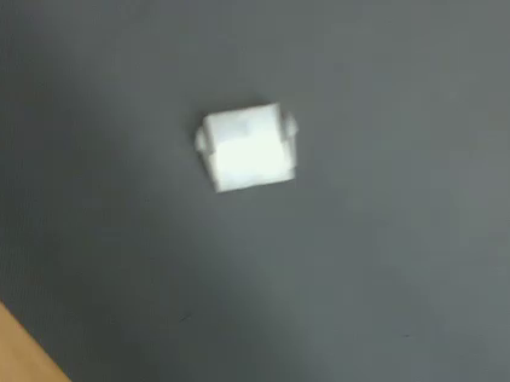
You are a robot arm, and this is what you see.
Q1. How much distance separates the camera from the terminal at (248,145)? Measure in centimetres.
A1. 24.7 cm

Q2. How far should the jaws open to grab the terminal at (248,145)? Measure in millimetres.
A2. 34 mm

